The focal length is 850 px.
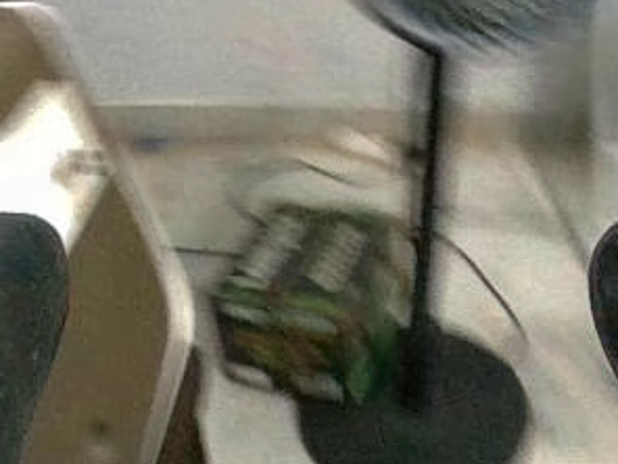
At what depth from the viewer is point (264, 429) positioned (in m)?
1.074

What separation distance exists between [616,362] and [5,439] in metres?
0.068

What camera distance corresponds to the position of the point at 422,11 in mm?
651

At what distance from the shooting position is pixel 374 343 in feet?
3.613

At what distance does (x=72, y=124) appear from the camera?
38.4cm

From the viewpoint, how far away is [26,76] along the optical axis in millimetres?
358

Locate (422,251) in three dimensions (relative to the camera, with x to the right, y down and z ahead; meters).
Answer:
(0.121, 0.022, 0.927)

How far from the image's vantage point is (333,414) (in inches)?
42.03

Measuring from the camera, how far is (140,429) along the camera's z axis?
0.403 meters

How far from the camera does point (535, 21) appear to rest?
66.7 cm

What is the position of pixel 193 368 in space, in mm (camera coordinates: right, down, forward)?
(-82, 96, 594)

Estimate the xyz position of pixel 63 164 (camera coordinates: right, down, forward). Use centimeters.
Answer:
(-10.9, -3.0, 37.0)

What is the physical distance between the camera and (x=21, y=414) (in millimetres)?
89
